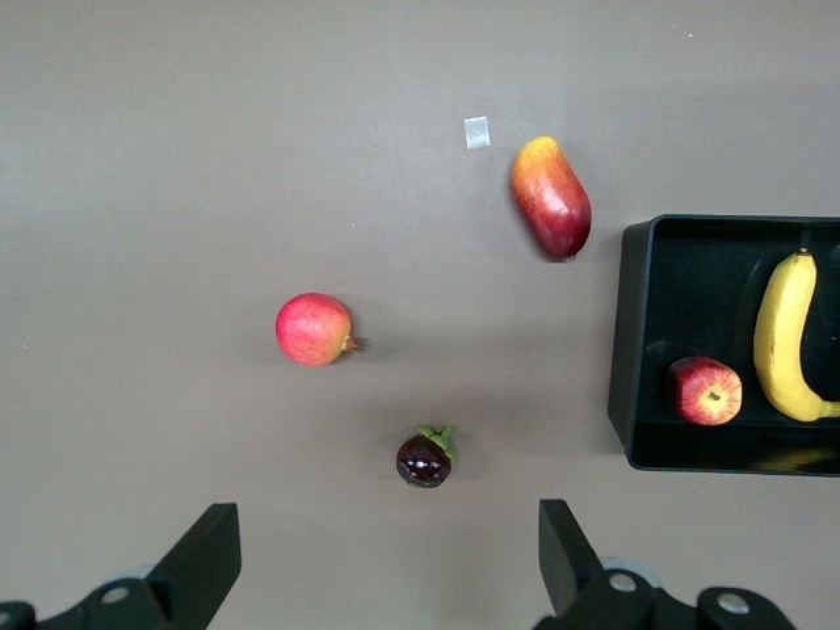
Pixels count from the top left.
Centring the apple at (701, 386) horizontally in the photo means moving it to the left.
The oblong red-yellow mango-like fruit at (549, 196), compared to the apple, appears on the left side in the image.
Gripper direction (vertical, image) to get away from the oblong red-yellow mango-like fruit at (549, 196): down.
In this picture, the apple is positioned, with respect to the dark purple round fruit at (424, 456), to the right.
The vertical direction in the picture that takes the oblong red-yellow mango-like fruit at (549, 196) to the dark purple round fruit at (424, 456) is down.
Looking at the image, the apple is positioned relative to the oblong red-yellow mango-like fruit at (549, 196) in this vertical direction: down.
